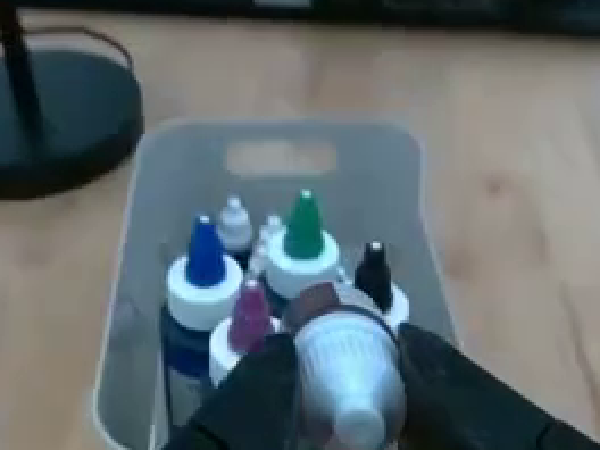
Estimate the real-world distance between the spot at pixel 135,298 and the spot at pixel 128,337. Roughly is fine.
2 cm.

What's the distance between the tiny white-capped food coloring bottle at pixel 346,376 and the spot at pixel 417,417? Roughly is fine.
1 cm.

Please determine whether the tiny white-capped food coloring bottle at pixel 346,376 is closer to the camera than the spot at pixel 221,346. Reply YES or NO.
YES.

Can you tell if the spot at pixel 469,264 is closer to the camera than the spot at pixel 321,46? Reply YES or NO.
YES.

